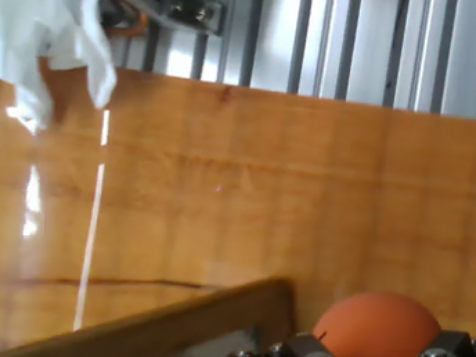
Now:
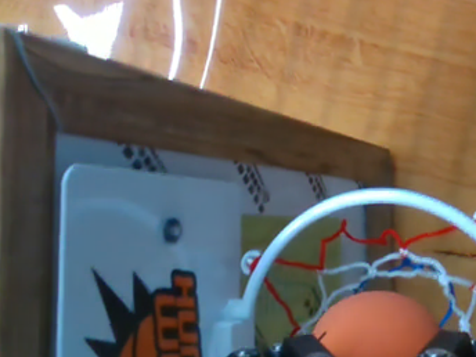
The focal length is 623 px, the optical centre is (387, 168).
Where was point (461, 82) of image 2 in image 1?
[358, 197]
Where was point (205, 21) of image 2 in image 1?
[86, 165]
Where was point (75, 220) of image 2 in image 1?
out of view
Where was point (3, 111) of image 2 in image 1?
out of view
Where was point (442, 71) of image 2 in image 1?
[336, 187]
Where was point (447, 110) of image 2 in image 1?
[345, 228]
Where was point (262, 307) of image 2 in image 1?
out of view
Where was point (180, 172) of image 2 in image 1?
out of view
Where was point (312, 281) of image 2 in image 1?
out of view
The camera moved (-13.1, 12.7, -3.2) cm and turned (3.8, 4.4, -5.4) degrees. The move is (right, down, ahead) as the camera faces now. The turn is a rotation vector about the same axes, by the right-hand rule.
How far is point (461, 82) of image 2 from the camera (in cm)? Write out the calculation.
In image 1: (358, 197)
Lens distortion: small
Without the rotation = (358, 197) rotated by (-3.8, -4.4, 5.4) degrees = (305, 234)
Disparity in x = 305 - 461 = -156 px
Pixels from centre = 305 - 387 = -82 px
Depth = (focal length * move right - pixels from centre * move ahead) / disparity = (623 * (-13.1) - (-82) * (-3.2)) / (-156) = (-8161.3 - 262.4) / (-156) = -8423.7 / (-156) = 54.0 cm
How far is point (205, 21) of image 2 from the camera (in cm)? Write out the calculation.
In image 1: (86, 165)
Lens distortion: small
Without the rotation = (86, 165) rotated by (-3.8, -4.4, 5.4) degrees = (24, 175)
Disparity in x = 24 - 205 = -181 px
Pixels from centre = 24 - 387 = -363 px
Depth = (focal length * move right - pixels from centre * move ahead) / disparity = (623 * (-13.1) - (-363) * (-3.2)) / (-181) = (-8161.3 - 1161.6) / (-181) = -9322.9 / (-181) = 51.5 cm
